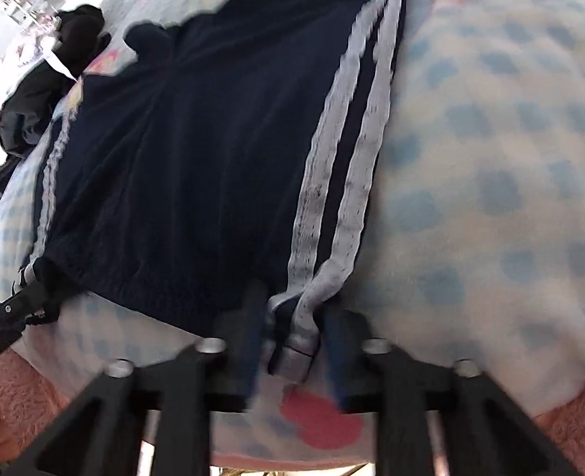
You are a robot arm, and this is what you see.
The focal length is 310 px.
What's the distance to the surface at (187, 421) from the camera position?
5.3 cm
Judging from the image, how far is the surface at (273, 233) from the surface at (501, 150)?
9.7 cm
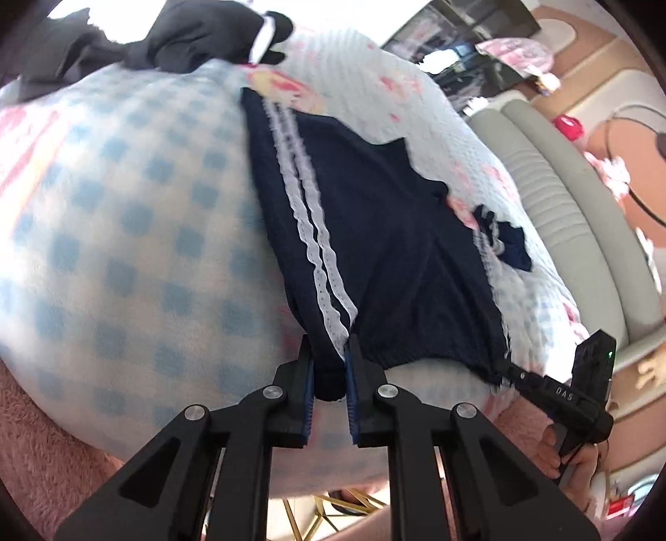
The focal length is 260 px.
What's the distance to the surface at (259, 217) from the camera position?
14.2 cm
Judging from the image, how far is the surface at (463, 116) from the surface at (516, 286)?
137.6 cm
